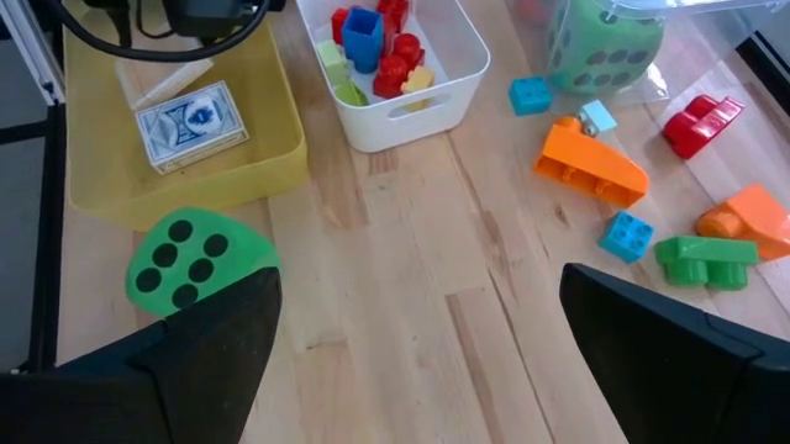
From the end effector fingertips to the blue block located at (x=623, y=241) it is 12 inches.
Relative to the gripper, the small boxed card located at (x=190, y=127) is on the left.
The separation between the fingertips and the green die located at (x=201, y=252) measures 9 inches.
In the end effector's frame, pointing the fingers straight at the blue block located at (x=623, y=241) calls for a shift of 7 inches to the right and 3 inches down.
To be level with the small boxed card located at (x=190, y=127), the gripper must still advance 12 inches.
